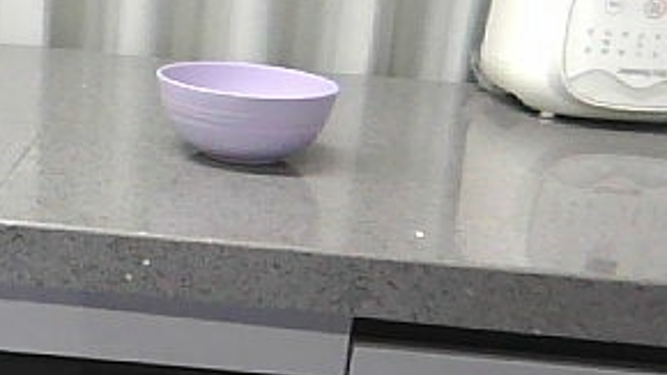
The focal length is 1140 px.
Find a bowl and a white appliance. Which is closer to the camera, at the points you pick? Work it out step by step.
Bowl: pixel (244, 111), depth ≈ 78.4 cm
White appliance: pixel (612, 12), depth ≈ 102.3 cm
Depths: 78.4 < 102.3
Closer: bowl
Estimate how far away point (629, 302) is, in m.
0.660
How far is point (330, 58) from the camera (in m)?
1.288
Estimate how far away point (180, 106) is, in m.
0.813
